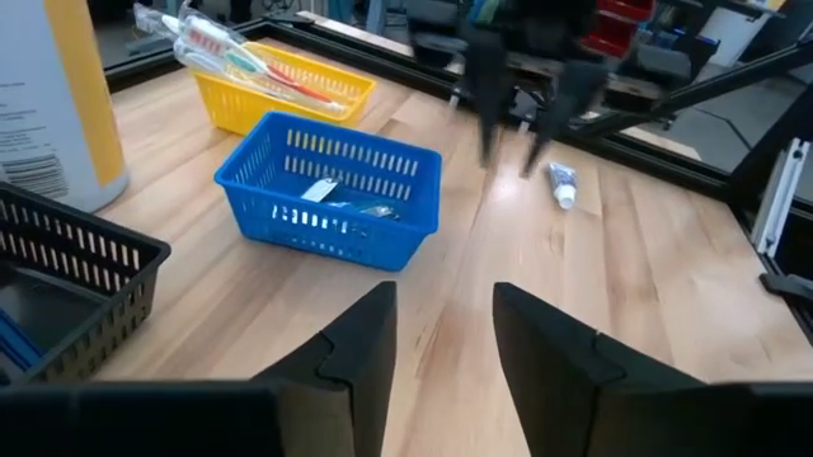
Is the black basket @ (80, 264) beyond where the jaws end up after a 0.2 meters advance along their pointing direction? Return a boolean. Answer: False
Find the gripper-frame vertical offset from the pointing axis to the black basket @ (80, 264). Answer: 0.043 meters down
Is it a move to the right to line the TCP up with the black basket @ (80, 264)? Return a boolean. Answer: False
